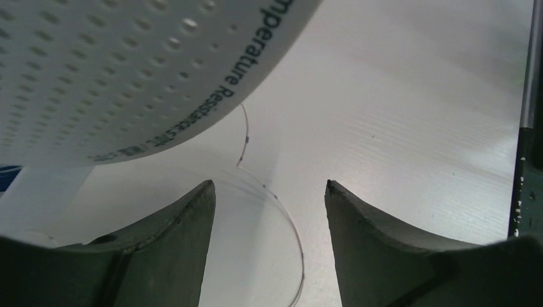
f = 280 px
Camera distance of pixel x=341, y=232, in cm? 11 centimeters.
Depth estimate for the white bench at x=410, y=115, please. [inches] 9 inches from the camera.
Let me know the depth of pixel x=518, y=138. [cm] Pixel x=518, y=138 sits about 25 centimeters away.
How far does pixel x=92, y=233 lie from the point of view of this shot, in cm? 17 centimeters.
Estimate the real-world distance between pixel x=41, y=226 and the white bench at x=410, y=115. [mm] They're about 271 millimeters apart.
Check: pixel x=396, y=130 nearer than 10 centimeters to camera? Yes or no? no
